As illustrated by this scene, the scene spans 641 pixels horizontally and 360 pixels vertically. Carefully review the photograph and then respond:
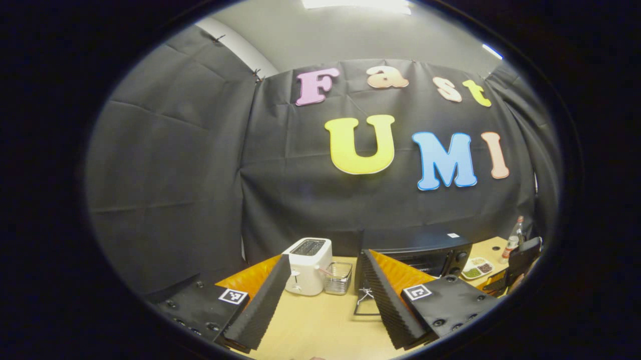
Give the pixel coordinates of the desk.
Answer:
(321,324)

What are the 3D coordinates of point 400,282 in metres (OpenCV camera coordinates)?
(0.054, 0.077, 0.079)

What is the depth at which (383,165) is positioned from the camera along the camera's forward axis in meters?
0.69

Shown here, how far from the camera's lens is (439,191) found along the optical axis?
60.8 cm

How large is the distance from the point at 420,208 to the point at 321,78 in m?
1.11

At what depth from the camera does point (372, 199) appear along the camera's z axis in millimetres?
702

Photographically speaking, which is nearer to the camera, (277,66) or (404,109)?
(404,109)

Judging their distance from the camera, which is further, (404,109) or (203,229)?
(404,109)

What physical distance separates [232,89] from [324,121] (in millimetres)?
706

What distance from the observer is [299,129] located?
0.85m

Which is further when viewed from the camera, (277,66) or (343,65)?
(277,66)

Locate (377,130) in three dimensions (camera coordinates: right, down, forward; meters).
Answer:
(0.277, -0.296, 0.721)

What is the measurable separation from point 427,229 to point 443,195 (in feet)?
0.83

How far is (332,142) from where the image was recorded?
775 mm

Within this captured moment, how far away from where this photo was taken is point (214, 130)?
66.7 centimetres

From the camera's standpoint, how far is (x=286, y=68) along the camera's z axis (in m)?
1.81

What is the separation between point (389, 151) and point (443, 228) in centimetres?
45.8

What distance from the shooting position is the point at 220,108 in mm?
696
